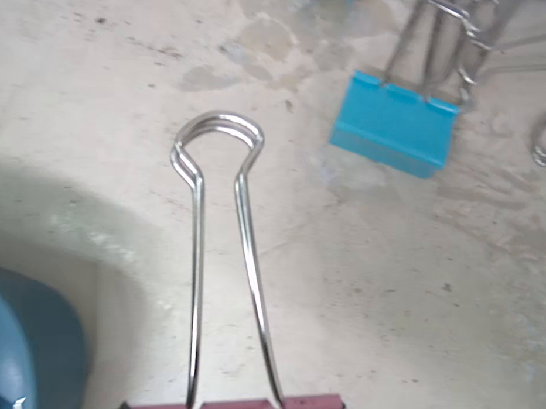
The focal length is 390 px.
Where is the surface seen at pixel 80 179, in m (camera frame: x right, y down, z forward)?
(-0.108, -0.013, 0.211)

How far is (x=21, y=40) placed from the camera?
223mm

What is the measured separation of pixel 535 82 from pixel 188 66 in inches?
6.98

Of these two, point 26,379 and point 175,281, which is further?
point 175,281

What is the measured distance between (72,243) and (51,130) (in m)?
0.062

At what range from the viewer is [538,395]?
19.1 cm

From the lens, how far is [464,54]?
0.697 ft

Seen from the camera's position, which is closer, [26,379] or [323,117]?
[26,379]

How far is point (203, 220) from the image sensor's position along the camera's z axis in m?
0.206

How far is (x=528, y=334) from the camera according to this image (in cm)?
19.4

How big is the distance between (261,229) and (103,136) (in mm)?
101

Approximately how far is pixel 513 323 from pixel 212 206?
0.154 metres

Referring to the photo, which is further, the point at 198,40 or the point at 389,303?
the point at 198,40

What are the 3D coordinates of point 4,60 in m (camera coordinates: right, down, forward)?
(-0.159, -0.079, 0.222)

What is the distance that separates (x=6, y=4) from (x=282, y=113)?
0.178 meters

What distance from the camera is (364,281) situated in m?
0.200

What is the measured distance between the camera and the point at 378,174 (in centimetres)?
20.6

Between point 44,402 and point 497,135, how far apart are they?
0.758 feet

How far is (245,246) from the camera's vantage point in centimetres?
20.3

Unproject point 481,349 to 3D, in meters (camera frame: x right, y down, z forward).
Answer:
(0.097, 0.064, 0.194)

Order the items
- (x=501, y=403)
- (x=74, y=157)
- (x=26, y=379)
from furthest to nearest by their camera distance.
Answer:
1. (x=74, y=157)
2. (x=501, y=403)
3. (x=26, y=379)

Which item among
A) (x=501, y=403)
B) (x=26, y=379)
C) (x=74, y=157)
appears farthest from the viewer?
(x=74, y=157)

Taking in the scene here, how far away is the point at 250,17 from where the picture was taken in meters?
0.219
